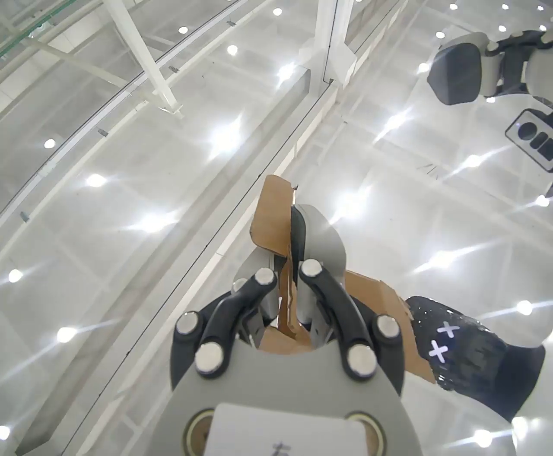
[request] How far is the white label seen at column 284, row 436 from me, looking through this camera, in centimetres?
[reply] Estimated at 4.3 centimetres.
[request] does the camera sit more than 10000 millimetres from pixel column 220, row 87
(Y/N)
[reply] N
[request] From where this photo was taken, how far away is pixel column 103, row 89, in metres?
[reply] I'd estimate 3.677 metres.
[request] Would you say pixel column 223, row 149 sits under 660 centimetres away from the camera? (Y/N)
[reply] Y
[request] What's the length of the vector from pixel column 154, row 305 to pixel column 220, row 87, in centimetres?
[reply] About 451.6 centimetres.
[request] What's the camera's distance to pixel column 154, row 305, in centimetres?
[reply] It's roughly 367.3 centimetres from the lens.
